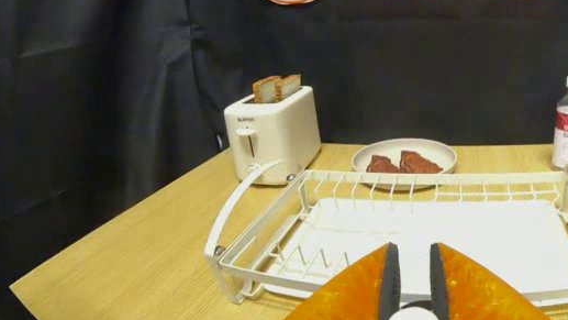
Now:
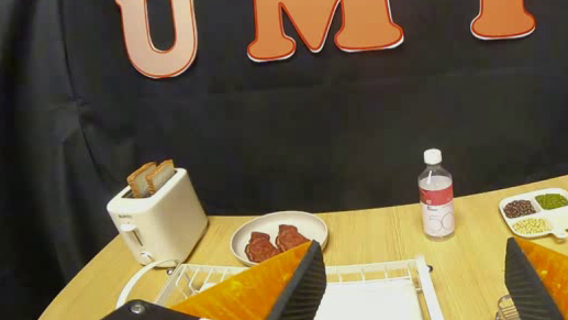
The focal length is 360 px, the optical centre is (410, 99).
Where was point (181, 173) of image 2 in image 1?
[307, 89]
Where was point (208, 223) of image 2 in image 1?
[320, 148]
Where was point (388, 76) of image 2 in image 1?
[521, 18]
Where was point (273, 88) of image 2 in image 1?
[408, 19]
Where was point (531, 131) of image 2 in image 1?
out of view
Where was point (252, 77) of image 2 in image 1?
[386, 8]
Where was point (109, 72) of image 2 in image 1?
[228, 2]
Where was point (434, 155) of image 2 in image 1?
out of view
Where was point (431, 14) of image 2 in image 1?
out of view
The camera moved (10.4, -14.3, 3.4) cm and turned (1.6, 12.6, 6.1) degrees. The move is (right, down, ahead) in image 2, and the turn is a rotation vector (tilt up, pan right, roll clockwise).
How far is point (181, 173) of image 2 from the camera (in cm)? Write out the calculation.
In image 1: (307, 89)
Lens distortion: too large to triangulate
Depth ≈ 60.1 cm
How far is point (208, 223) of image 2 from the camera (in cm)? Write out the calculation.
In image 1: (320, 148)
Lens distortion: too large to triangulate
Depth ≈ 66.4 cm
